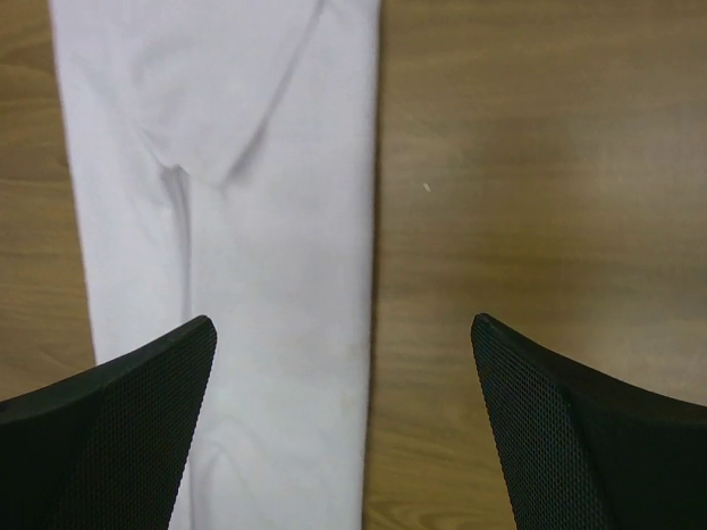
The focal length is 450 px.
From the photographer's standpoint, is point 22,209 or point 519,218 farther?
point 22,209

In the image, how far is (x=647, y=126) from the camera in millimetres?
181

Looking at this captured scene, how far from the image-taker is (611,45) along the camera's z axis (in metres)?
0.181

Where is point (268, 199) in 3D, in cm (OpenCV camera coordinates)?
(-4.9, -3.8, 25.6)

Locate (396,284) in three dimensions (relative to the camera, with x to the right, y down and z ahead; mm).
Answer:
(23, 10, 236)

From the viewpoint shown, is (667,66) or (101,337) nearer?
(667,66)

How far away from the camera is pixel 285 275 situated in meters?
0.261

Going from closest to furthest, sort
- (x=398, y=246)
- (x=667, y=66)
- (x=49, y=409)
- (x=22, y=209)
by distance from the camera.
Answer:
1. (x=49, y=409)
2. (x=667, y=66)
3. (x=398, y=246)
4. (x=22, y=209)

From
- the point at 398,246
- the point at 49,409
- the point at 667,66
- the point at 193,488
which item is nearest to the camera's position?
the point at 49,409

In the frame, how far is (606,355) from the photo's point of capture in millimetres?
201

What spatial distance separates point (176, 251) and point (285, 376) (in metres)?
0.107

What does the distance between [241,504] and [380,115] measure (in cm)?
27.1

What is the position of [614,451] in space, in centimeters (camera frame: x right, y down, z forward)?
(3.9, 2.8, 6.6)

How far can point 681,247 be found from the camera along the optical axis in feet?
0.601

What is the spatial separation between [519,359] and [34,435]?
0.317 ft

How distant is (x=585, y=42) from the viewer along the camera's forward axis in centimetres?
18.4

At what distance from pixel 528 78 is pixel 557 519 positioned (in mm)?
175

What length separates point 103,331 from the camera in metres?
0.329

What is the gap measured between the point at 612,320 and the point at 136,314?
11.48 inches

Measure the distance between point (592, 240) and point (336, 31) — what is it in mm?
160

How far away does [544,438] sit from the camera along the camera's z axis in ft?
0.301

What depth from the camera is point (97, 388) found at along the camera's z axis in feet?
0.287

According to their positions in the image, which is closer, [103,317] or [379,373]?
[379,373]
